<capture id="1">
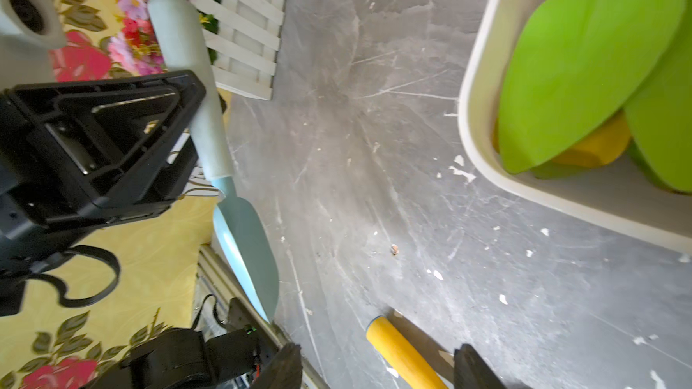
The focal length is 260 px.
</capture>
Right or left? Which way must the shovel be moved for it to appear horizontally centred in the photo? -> right
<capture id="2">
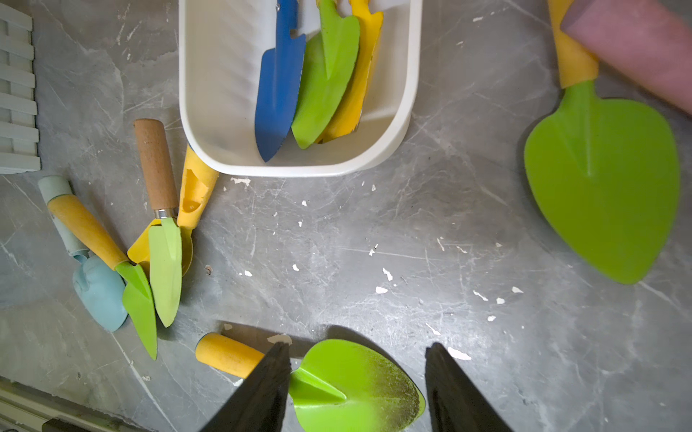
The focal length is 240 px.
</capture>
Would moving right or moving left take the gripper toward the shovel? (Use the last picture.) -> right
